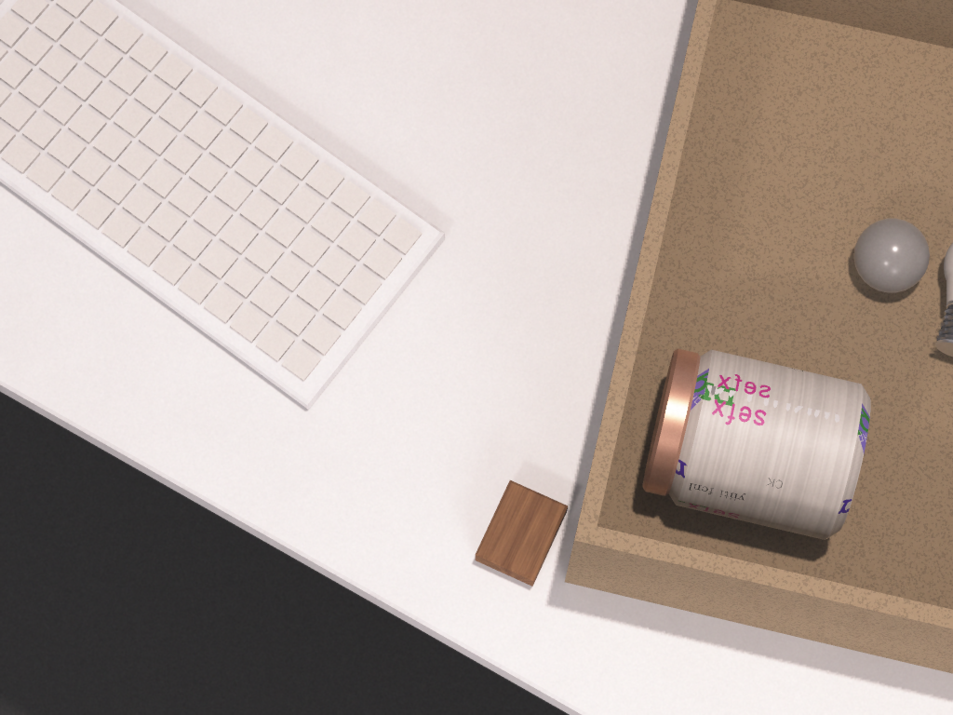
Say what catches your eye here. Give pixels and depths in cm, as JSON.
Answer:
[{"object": "ball", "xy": [892, 255], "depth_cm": 127.1}, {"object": "block", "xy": [521, 532], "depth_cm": 125.2}]

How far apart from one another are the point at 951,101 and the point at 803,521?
295 mm

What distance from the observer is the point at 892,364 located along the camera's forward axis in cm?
129.6

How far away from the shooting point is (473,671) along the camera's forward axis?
2.178m

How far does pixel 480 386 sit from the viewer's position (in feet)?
4.248

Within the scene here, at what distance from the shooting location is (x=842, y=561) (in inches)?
49.79

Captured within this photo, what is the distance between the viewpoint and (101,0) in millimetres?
1345

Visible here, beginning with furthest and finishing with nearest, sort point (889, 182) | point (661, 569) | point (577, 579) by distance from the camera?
point (889, 182)
point (577, 579)
point (661, 569)

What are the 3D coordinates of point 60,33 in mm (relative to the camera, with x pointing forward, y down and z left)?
(1336, -192, 247)

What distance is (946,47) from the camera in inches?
53.18

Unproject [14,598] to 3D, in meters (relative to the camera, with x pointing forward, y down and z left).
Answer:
(2.196, 0.235, 0.452)

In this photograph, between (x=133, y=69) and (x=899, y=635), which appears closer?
(x=899, y=635)

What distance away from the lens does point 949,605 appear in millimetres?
1258

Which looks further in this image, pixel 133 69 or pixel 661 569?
pixel 133 69

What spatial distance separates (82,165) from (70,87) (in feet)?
0.163

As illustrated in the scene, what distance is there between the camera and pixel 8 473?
223.0 cm

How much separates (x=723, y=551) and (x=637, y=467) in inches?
2.68

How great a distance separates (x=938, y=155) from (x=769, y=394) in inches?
8.78
